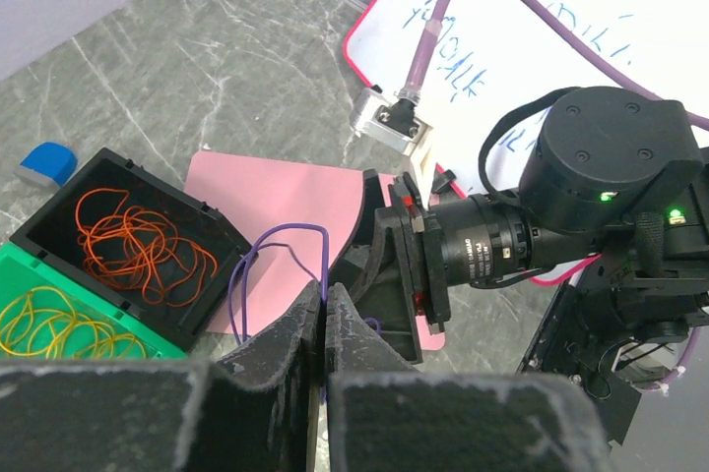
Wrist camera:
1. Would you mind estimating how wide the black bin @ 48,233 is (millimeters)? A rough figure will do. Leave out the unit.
117
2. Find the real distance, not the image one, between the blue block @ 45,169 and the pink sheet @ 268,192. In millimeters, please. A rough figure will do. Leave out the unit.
242
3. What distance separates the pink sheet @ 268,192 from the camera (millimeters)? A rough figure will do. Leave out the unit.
512
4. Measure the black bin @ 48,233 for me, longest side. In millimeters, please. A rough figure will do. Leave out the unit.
182
